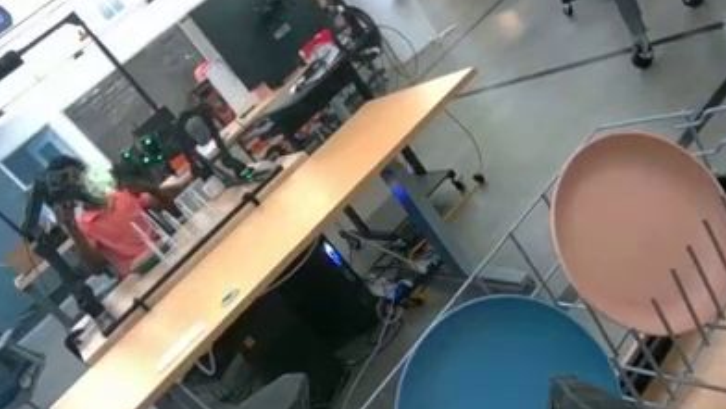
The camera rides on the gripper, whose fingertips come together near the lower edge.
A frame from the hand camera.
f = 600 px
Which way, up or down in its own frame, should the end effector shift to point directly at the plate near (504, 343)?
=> Move the gripper down.
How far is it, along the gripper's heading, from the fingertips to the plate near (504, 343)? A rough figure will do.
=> 36 centimetres from the fingertips.
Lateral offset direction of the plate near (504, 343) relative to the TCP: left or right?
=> right
